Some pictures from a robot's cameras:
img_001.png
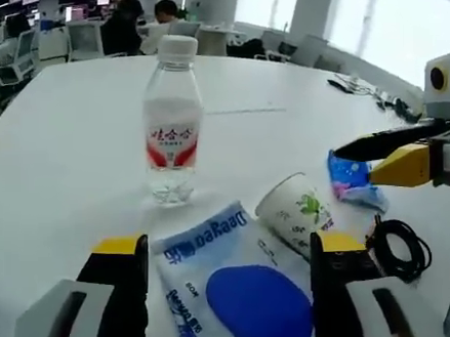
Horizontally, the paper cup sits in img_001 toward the right.
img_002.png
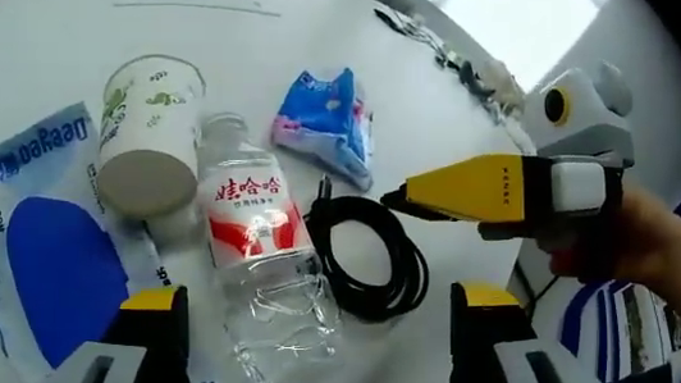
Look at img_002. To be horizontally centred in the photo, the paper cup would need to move right.
